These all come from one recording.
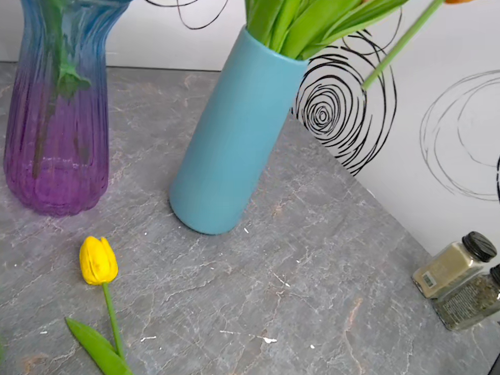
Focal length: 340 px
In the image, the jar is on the right.
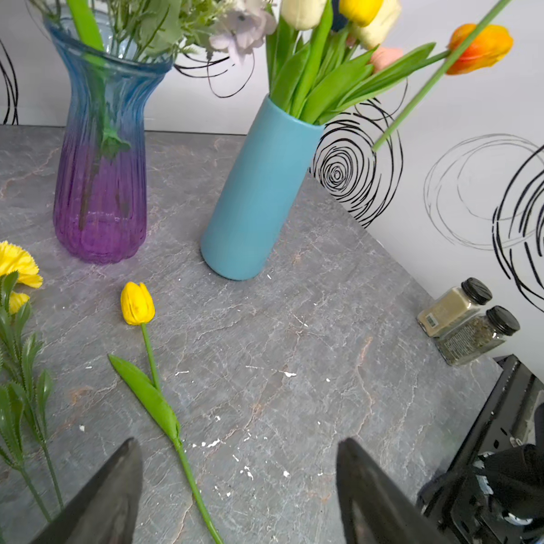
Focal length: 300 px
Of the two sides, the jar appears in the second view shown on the right.
